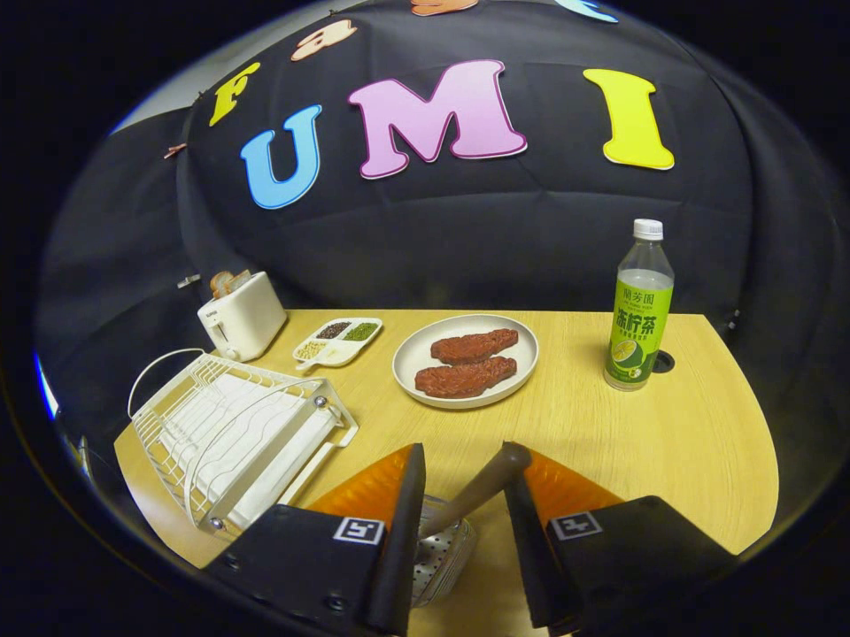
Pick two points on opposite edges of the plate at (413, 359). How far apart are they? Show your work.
Real size ≈ 19.5 cm
Edge pixels: (392, 361), (536, 361)
Apparent size = 536 − 392 = 144 px
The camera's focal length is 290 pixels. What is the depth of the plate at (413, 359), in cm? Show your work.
Distance from the camera = focal length × real size ÷ apparent size = 290 × 19.5 ÷ 144 = 39.3 cm
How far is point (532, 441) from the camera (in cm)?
26.4
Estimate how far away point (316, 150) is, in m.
0.48
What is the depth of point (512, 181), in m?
0.47
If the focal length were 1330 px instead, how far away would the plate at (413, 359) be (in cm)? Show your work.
Distance from the camera = focal length × real size ÷ apparent size = 1330 × 19.5 ÷ 144 = 180.1 cm
